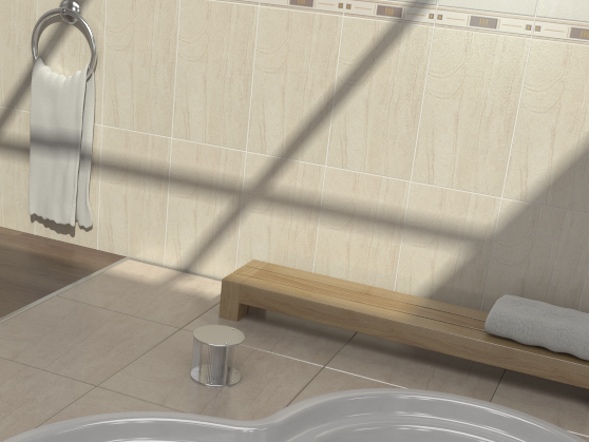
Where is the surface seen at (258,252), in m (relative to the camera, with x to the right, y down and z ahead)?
(-0.13, 0.12, 3.44)

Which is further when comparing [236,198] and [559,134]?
[236,198]

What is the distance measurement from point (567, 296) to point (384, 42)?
1.01 m

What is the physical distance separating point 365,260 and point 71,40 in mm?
1380

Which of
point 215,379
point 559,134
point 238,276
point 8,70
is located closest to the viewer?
point 215,379

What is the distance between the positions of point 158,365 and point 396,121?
3.70 ft

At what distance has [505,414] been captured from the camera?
265 centimetres

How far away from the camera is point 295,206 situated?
132 inches

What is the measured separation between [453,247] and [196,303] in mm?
901

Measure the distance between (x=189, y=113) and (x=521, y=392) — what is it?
1.52 m

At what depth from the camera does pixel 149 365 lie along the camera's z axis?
8.98 feet

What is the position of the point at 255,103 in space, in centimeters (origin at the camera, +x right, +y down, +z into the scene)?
(-14, -41, 331)

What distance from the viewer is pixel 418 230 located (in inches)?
126

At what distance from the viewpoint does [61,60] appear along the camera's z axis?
11.7 ft

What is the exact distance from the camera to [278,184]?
3.35 metres

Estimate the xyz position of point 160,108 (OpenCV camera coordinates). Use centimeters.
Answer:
(-49, -41, 345)

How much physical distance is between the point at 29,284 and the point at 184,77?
92 cm

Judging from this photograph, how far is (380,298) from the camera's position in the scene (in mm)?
3104

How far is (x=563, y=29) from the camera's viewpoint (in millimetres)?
2891

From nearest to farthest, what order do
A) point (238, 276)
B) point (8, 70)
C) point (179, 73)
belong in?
point (238, 276)
point (179, 73)
point (8, 70)

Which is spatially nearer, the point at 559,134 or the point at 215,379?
the point at 215,379

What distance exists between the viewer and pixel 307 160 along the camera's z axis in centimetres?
329

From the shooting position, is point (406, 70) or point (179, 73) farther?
point (179, 73)
